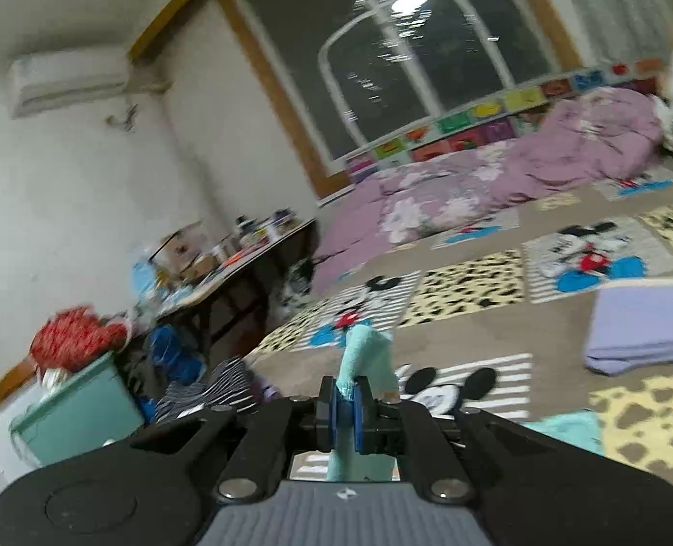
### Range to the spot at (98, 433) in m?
0.94 meters

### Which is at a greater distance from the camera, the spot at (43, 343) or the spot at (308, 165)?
the spot at (308, 165)

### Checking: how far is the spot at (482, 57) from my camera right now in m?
1.30 meters

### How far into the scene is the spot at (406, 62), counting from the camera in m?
1.47 meters

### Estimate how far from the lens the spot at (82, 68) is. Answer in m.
1.44 meters

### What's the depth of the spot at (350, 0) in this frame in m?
1.44 meters

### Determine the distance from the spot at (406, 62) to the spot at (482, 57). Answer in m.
0.36 meters

